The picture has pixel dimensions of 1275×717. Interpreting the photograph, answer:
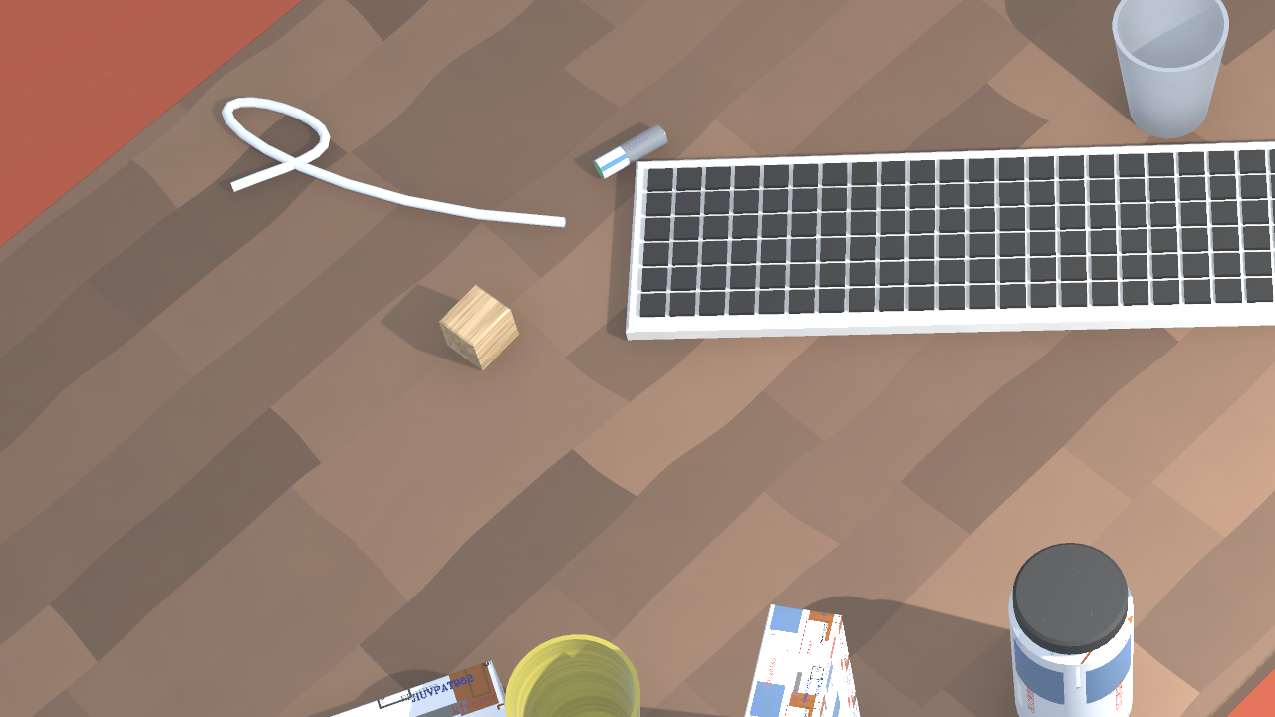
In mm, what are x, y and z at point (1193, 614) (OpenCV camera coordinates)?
(329, 152, 1795)

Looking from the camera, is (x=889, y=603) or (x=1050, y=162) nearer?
(x=889, y=603)

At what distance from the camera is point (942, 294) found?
190.8 cm

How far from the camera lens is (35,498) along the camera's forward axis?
194.4 cm

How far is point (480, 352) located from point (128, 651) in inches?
11.37

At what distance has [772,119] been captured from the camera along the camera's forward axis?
2.01 m

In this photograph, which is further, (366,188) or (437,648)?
(366,188)

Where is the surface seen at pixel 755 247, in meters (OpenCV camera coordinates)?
(0.076, -0.071, 1.944)

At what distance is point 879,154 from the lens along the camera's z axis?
1.97 meters

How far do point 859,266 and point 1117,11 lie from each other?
0.23 m

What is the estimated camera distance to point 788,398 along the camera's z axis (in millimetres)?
1905

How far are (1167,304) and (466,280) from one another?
0.45 m

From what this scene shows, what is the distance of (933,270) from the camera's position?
1.92 m

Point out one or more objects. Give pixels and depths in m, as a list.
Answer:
- cup (1169, 46): 1.960 m

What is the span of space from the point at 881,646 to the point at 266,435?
0.42m

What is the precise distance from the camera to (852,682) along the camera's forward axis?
1715 mm

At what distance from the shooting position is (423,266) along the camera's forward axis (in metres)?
1.99
